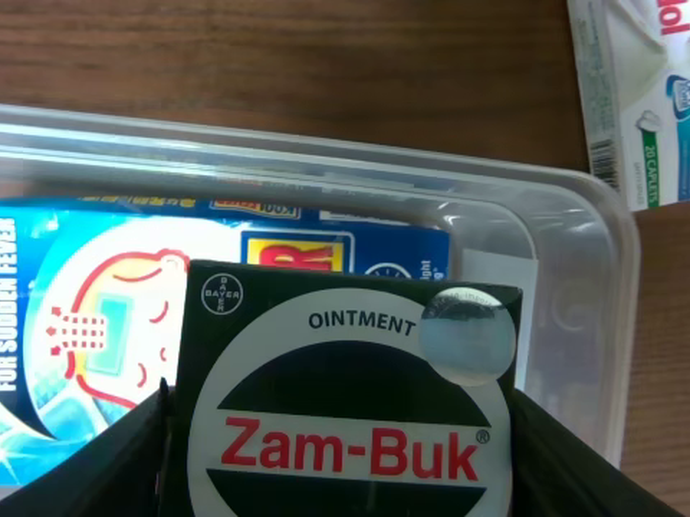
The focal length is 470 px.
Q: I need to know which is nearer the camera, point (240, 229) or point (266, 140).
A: Point (266, 140), it seems.
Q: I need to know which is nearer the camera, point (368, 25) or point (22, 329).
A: Point (22, 329), it seems.
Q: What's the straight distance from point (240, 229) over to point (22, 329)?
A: It comes to 9.0 cm.
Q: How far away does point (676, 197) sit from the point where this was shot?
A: About 19.0 cm.
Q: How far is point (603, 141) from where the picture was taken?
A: About 19.7 cm from the camera.
